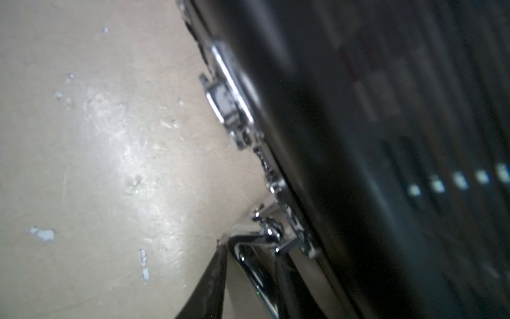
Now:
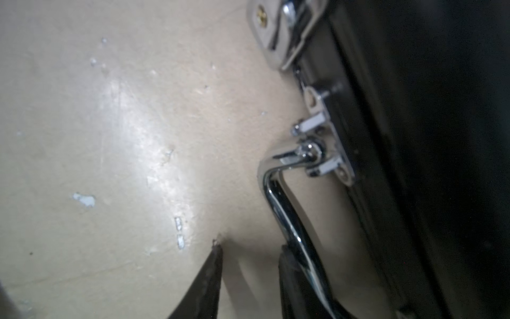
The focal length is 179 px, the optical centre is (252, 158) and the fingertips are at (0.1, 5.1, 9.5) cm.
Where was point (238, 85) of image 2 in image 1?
[205, 119]
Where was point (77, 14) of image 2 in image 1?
[44, 51]
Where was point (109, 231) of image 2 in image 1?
[68, 266]
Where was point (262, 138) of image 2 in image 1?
[228, 169]
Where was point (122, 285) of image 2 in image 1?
out of view
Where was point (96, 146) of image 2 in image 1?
[58, 178]
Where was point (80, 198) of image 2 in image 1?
[38, 232]
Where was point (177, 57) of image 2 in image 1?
[145, 93]
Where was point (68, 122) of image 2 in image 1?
[28, 155]
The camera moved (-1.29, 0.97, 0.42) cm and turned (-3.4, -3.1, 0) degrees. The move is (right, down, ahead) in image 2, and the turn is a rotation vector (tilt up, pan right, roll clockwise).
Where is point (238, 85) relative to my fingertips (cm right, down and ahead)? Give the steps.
Match in image 1: (205, 119)
Lens distortion: small
Corrected for the turn = (205, 119) rotated by (3.4, 3.1, 0) degrees = (215, 108)
Parallax in x = 215 - 238 = -23 px
Pixels from centre = 215 - 252 = -37 px
Depth = (focal length * move right - pixels from centre * move ahead) / parallax = (179 * (-1.29) - (-37) * 0.42) / (-23) = (-230.91 - (-15.54)) / (-23) = -215.37 / (-23) = 9.4 cm
Right of the camera ~ -0.7 cm
Down from the camera ~ -3.6 cm
From the fingertips = (right, down, depth) - fingertips = (-0.7, -3.6, 9.4) - (0.1, 5.1, 9.5) = (-0.8, -8.7, -0.1) cm
Between the fingers? no
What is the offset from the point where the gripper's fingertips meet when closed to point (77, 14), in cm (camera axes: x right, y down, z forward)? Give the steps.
Match in image 1: (44, 51)
Lens distortion: small, but non-square pixels can throw off triangulation
Depth by eye ~ 8.4 cm
Right of the camera ~ -8.2 cm
Down from the camera ~ -6.3 cm
From the fingertips = (right, down, depth) - fingertips = (-8.2, -6.3, 8.4) - (0.1, 5.1, 9.5) = (-8.3, -11.4, -1.1) cm
Between the fingers? no
